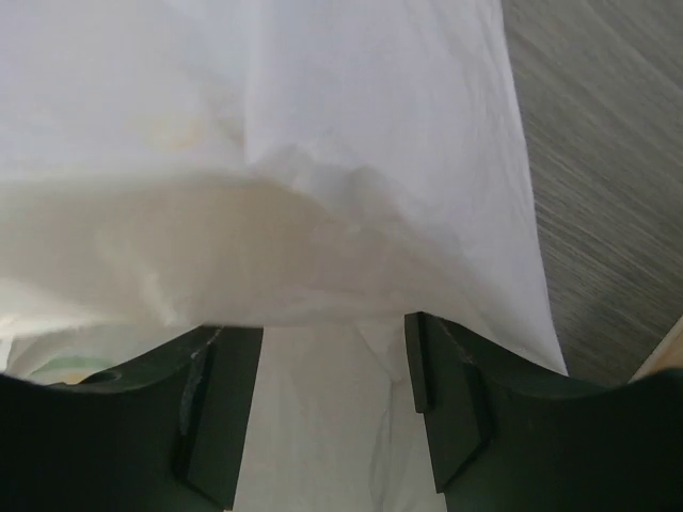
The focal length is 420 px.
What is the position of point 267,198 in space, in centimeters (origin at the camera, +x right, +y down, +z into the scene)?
(-3.5, -2.6, 19.3)

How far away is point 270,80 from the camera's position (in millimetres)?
189

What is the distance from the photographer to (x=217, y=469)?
97 millimetres

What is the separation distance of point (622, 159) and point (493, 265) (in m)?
0.105

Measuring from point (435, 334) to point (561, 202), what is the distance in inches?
7.12

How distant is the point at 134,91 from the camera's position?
18.5 centimetres

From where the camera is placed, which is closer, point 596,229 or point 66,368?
point 66,368

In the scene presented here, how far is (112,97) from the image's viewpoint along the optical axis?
0.601ft

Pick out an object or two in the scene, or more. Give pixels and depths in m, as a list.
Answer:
- bag [320,160]: 0.190 m

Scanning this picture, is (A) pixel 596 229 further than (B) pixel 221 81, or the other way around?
(A) pixel 596 229

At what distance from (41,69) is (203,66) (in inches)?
2.62

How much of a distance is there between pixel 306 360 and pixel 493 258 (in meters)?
0.117

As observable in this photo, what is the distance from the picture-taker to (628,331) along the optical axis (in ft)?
0.953

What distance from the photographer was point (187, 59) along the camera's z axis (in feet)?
0.614

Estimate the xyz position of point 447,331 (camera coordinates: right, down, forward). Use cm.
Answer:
(2.6, 1.9, 10.6)

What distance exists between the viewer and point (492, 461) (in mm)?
71

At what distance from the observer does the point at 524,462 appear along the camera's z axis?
0.200 feet

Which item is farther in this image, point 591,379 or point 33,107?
point 591,379
